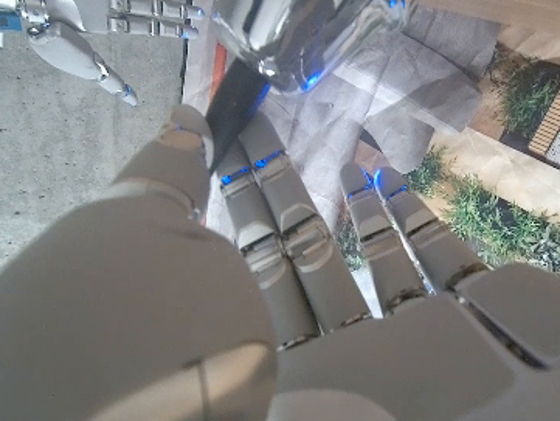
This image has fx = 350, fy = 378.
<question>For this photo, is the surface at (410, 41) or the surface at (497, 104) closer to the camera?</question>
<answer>The surface at (497, 104)</answer>
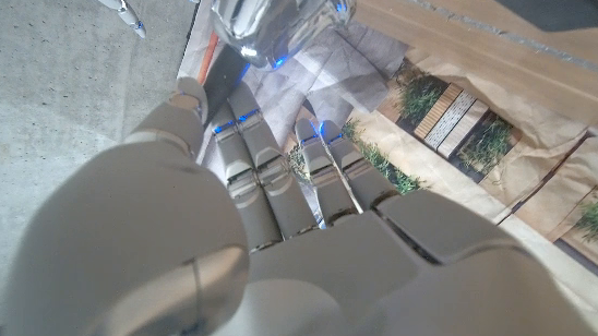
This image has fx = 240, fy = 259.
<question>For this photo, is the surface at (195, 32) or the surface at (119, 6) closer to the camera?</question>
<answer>The surface at (119, 6)</answer>
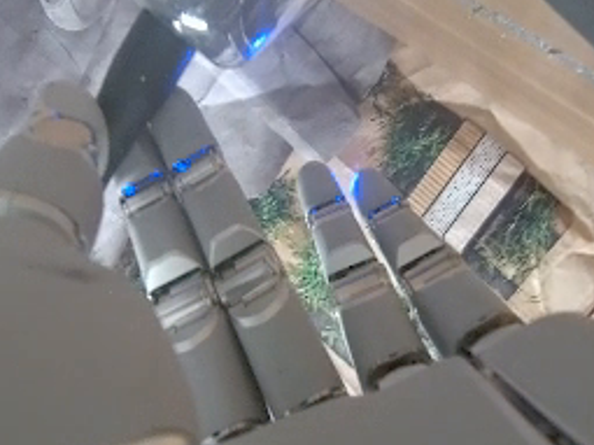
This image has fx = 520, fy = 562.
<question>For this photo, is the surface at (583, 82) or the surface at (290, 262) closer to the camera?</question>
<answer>The surface at (583, 82)</answer>
